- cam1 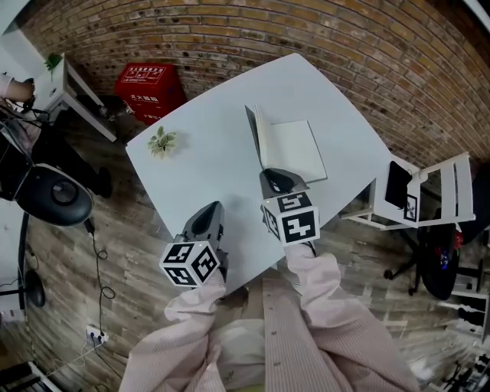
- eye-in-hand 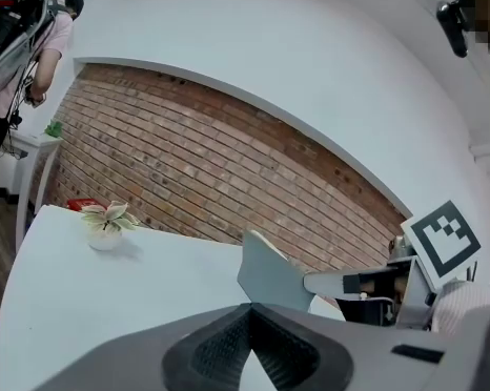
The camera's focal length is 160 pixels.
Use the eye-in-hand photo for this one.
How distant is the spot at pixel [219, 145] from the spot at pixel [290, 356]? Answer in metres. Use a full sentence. Measured in 3D, the distance from the spot at pixel [290, 356] to the spot at pixel [219, 145] is 0.899 m.
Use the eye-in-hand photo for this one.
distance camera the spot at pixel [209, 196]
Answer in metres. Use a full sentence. The spot at pixel [209, 196] lies at roughly 0.836 m from the camera.
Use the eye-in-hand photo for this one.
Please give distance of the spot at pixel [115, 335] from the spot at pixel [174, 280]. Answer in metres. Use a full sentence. Measured in 3D, the distance from the spot at pixel [115, 335] to the spot at pixel [174, 280] is 0.158 m.
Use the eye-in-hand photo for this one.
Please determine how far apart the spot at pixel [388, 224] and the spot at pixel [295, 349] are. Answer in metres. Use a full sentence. The distance of the spot at pixel [388, 224] from the spot at pixel [295, 349] is about 1.243 m.
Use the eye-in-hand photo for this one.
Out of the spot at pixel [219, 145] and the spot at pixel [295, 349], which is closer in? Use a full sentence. In the comparison between the spot at pixel [219, 145] and the spot at pixel [295, 349], the closer to the camera is the spot at pixel [295, 349].
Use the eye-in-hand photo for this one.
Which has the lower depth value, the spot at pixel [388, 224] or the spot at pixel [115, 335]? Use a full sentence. Between the spot at pixel [388, 224] and the spot at pixel [115, 335], the one that comes first in depth is the spot at pixel [115, 335].
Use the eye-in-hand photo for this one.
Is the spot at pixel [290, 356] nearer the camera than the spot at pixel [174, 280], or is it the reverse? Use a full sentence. Between the spot at pixel [290, 356] and the spot at pixel [174, 280], the lens is nearest to the spot at pixel [290, 356].
